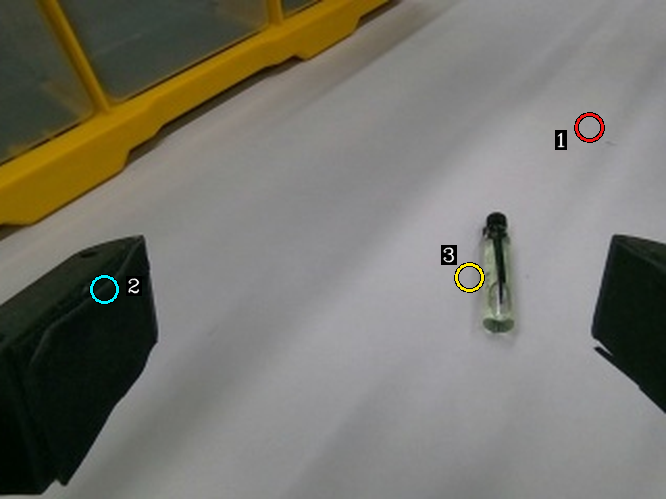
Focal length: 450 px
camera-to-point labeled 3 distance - 17.3 cm.
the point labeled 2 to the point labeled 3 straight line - 13.3 cm.
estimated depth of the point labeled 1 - 23.0 cm.
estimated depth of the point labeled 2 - 7.5 cm.
